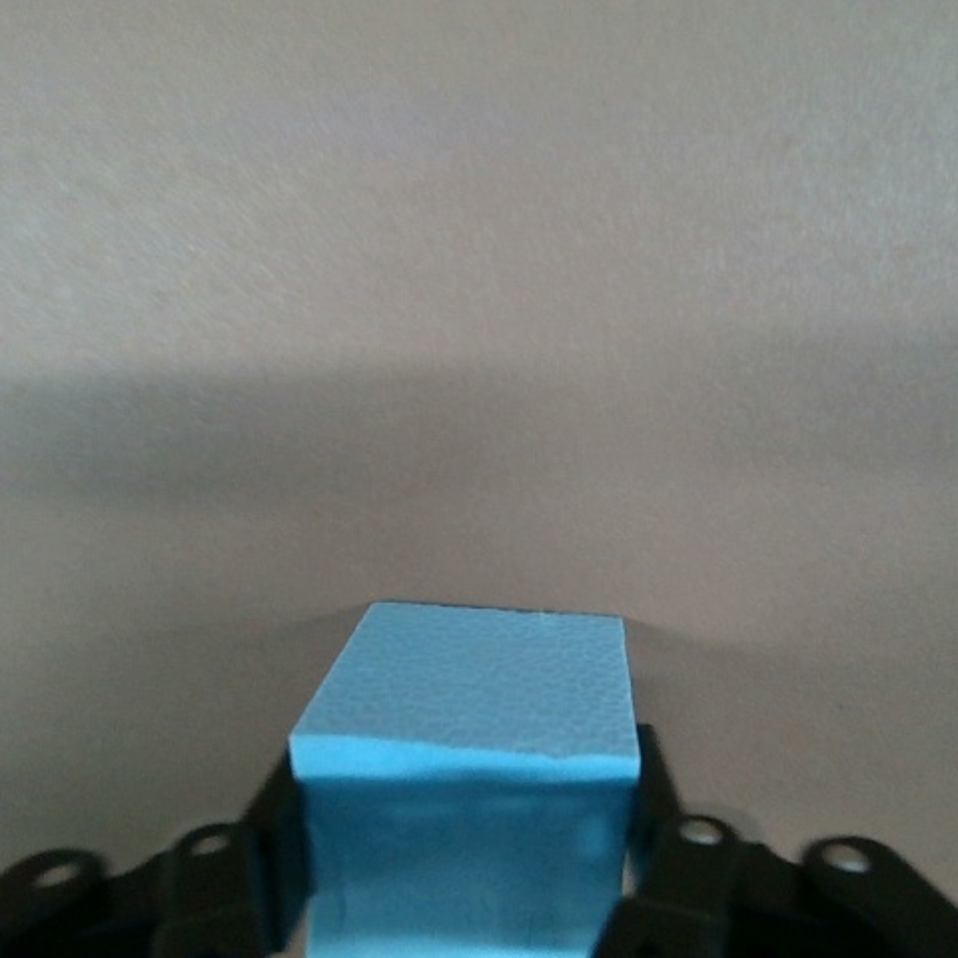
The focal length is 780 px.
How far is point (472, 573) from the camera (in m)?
0.176
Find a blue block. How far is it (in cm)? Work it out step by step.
Pixel: (464, 747)
Edges: (298, 780), (635, 780)
Apparent size = 635 - 298 = 337 px
Actual size ≈ 5.7 cm
Depth = focal length · actual size / apparent size = 780 · 5.7 / 337 = 13.2 cm
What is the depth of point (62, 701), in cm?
19.0
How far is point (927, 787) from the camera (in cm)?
18.1
